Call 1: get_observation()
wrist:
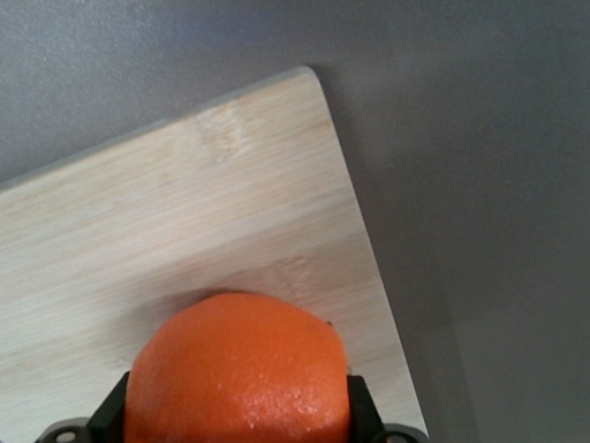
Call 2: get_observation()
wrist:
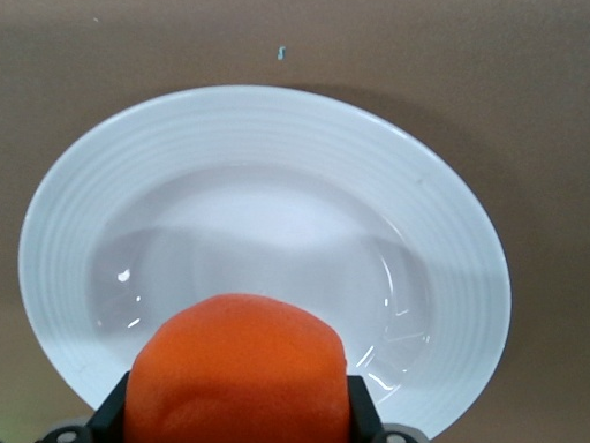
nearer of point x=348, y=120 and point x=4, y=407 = Point x=348, y=120.
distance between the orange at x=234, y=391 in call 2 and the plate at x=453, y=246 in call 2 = 10.4 centimeters.
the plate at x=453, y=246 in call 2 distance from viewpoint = 17.5 centimeters.
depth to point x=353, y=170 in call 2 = 16.6 centimeters.
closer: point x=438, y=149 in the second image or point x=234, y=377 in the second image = Point x=234, y=377 in the second image.
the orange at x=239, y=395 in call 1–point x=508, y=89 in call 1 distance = 12.5 centimeters.
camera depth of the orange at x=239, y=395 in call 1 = 11.3 centimeters.
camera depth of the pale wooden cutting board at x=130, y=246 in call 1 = 14.7 centimeters.
